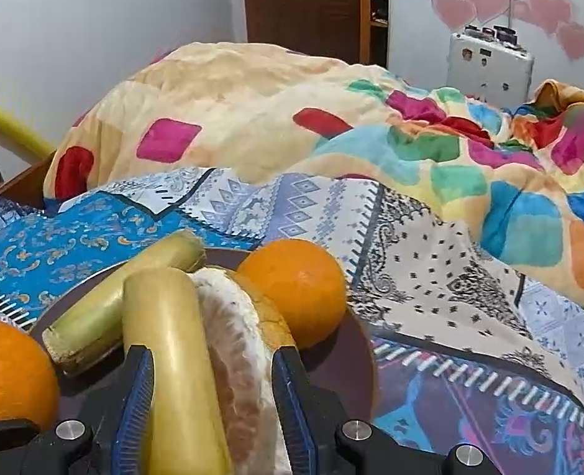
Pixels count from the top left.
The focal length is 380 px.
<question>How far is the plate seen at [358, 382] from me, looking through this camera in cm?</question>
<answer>18</answer>
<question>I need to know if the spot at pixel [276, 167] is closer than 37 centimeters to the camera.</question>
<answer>no</answer>
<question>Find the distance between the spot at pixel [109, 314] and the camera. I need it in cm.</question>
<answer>18</answer>
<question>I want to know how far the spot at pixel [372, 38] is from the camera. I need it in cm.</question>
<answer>179</answer>
